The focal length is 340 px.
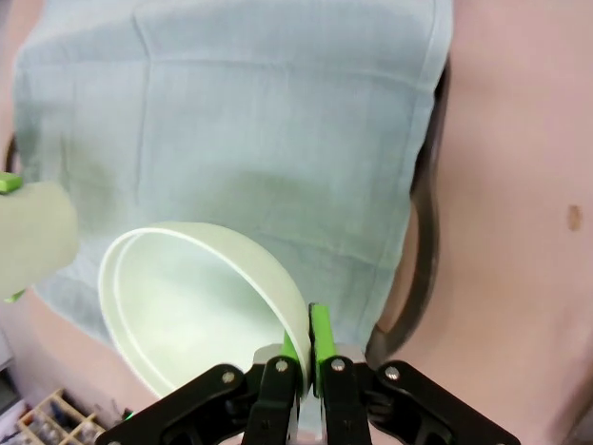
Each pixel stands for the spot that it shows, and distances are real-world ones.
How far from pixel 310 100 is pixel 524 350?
220 millimetres

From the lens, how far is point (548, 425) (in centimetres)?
19.9

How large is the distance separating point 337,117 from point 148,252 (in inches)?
4.84

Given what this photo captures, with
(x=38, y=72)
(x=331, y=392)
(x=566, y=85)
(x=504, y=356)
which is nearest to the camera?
(x=331, y=392)

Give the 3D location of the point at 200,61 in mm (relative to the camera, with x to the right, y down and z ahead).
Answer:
(-63, -106, 204)

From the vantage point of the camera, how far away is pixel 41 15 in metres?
0.255

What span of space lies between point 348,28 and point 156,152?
0.521ft

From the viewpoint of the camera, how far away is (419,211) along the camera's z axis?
17.2 centimetres

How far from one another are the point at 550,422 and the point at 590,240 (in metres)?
0.165

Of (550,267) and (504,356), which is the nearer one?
(550,267)

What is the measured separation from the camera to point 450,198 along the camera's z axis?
18.8 centimetres

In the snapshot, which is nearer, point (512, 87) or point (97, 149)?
point (512, 87)

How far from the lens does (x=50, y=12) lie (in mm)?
248

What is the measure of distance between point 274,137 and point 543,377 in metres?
0.258

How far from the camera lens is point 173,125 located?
0.743ft

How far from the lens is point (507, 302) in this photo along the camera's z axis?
0.626 ft

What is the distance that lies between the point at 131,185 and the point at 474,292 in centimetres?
26.1

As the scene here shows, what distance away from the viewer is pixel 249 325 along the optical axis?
0.167 meters

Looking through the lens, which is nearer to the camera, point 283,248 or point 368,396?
point 368,396

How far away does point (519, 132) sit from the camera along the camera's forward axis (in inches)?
6.45

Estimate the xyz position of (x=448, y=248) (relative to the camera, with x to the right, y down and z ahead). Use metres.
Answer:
(0.092, 0.016, 0.196)

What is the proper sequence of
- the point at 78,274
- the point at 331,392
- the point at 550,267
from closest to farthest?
1. the point at 331,392
2. the point at 550,267
3. the point at 78,274

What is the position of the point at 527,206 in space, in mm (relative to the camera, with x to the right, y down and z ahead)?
(136, -10, 173)
